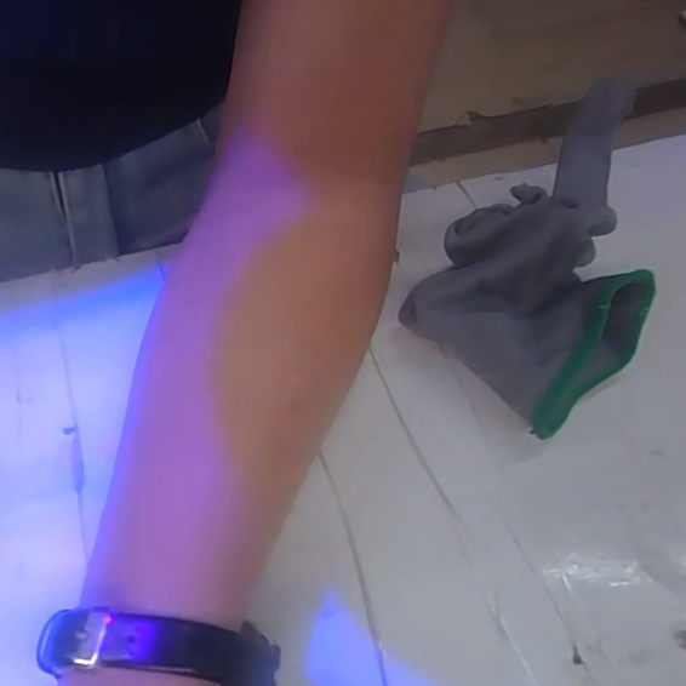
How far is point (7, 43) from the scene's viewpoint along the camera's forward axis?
14.60 inches

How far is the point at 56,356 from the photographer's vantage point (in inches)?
10.75

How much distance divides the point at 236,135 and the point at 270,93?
2.3 centimetres

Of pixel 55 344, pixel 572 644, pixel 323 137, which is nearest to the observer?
pixel 572 644

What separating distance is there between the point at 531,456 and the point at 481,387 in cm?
2.9

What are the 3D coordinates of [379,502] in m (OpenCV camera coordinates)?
(0.013, 0.054, 0.229)

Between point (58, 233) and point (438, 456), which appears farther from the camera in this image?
point (58, 233)

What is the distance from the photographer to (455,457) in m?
0.236

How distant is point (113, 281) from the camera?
0.970 feet

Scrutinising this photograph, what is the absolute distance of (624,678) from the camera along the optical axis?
0.190m

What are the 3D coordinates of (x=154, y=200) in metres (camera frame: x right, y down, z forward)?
(-0.110, -0.083, 0.393)

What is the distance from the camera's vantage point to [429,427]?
0.245m

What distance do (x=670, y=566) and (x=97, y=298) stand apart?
0.782 feet

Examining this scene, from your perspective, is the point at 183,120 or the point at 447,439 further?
the point at 183,120

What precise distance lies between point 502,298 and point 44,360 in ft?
0.596

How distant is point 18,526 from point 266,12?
19.1 centimetres

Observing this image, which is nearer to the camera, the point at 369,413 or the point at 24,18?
the point at 369,413

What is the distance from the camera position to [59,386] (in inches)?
10.41

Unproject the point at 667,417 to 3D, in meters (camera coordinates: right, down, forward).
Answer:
(0.146, 0.034, 0.304)

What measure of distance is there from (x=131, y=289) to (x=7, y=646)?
14.4 cm

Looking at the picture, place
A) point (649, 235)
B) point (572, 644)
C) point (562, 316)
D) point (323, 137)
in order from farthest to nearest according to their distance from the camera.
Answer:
point (649, 235) > point (562, 316) > point (323, 137) > point (572, 644)

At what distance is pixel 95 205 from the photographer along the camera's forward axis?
1.186 feet

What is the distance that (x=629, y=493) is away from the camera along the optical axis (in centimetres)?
22.1
